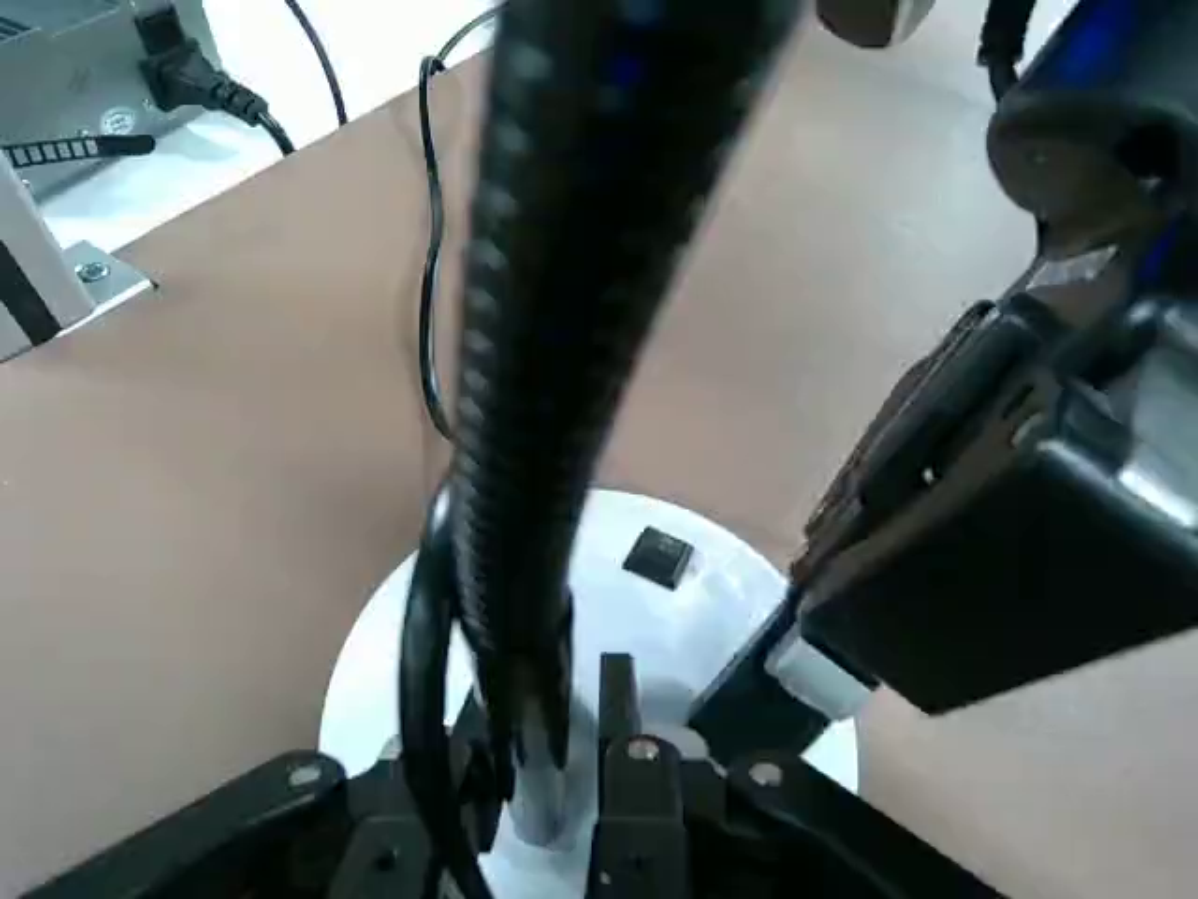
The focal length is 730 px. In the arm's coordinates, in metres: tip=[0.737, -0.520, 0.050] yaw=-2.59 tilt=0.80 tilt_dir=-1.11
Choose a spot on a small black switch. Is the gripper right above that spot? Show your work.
Small black switch: pixel (659, 557)
Going straight down, the gripper lands at: (559, 738)
Offset right in the picture ≈ 0.028 m
Offset up in the picture ≈ 0.055 m
Picture right, in the arm's axes = (cos(yaw), sin(yaw)) = (cos(-2.59), sin(-2.59)) = (-0.852, -0.524)
Picture up, in the arm's axes = (-sin(yaw), cos(yaw)) = (0.524, -0.852)
Move = offset right × picture right + offset up × picture up = 0.028 × (-0.852, -0.524) + 0.055 × (0.524, -0.852) = (0.005, -0.062) m
Target = tip + move = (0.737, -0.520) + (0.005, -0.062) = (0.742, -0.582) m
Length of the move = √(0.005² + (-0.062)²) = 0.062 m
Lined up (within 0.02 m)? 0.062 ≥ 0.02, so no
